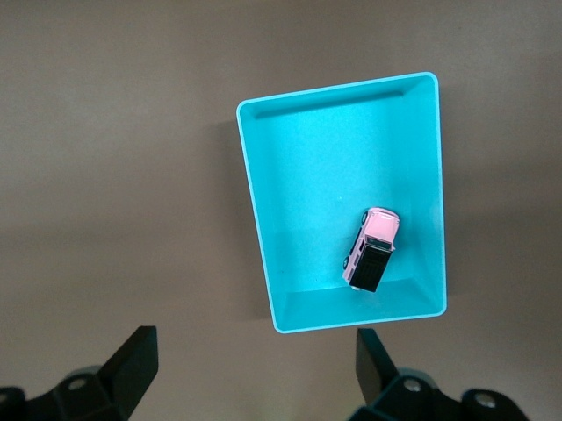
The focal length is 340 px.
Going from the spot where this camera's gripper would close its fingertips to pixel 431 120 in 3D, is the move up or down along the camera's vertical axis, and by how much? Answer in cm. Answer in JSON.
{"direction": "up", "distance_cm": 17.4}

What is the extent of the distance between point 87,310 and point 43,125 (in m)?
0.318

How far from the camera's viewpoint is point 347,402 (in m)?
0.626

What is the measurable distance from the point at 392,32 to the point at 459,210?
0.283 m

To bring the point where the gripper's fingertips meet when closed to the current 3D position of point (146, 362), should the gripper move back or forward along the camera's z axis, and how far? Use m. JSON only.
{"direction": "back", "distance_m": 0.026}

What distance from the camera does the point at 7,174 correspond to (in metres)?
0.541

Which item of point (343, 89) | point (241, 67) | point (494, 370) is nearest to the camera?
point (343, 89)

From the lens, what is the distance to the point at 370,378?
12.6cm

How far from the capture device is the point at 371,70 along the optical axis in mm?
483

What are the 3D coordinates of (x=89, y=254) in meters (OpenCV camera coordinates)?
(-0.328, 0.073, 0.571)

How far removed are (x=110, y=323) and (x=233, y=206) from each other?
1.036 ft

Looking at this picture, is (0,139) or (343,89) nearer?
(343,89)

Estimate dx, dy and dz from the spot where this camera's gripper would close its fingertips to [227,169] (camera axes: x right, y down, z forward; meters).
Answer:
(-0.075, -0.125, 0.363)

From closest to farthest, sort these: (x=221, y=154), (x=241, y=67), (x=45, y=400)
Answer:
(x=45, y=400)
(x=241, y=67)
(x=221, y=154)

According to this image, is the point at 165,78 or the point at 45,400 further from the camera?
the point at 165,78

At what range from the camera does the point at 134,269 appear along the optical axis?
1.885 feet

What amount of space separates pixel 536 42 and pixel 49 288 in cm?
85.3

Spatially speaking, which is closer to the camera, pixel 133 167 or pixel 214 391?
pixel 133 167

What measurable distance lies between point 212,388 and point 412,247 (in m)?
0.443

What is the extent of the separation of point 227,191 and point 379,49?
30.4 cm

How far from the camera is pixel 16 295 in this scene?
1.953 feet

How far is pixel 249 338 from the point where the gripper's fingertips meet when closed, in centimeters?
46.9

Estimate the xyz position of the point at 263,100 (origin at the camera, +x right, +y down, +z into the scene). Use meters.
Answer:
(-0.023, -0.134, 0.409)

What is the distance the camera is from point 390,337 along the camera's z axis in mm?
589

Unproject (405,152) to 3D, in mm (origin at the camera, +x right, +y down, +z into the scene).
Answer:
(183, -90, 508)

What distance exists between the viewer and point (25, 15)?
48.1 cm

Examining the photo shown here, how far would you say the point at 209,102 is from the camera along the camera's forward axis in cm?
50.2
